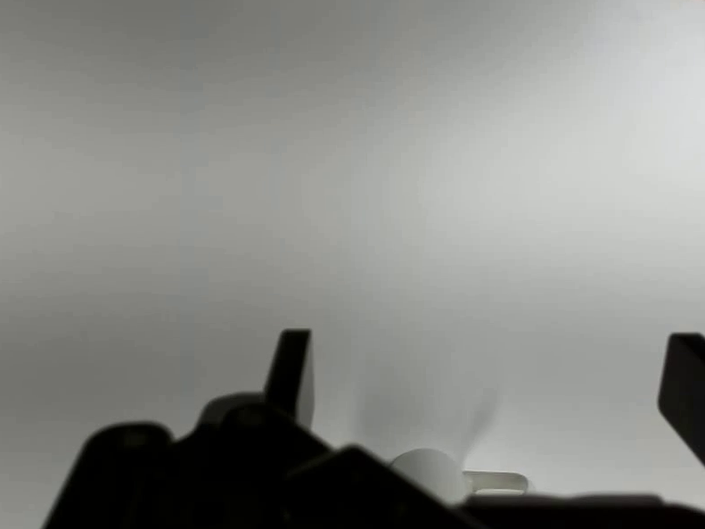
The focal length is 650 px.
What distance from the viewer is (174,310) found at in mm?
526

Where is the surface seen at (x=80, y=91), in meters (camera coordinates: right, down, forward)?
(-0.204, -0.130, 0.501)

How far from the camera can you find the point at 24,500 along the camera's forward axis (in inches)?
21.51

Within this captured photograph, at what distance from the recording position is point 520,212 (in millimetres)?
516

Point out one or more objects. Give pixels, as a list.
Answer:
- mug (431, 474)

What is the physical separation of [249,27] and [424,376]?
30.5cm

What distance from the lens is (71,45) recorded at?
0.496 metres

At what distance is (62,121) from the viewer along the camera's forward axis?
0.504 m

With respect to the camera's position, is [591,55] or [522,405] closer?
[591,55]

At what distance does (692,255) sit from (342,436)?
0.322m

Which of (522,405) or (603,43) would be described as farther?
(522,405)

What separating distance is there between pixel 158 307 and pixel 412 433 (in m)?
0.232

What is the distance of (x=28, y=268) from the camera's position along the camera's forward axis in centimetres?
52.0

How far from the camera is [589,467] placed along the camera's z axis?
55.0 centimetres

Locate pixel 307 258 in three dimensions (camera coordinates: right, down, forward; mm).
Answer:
(-36, -5, 520)

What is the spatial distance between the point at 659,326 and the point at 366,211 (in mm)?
259

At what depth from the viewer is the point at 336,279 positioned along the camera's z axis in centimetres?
52.3
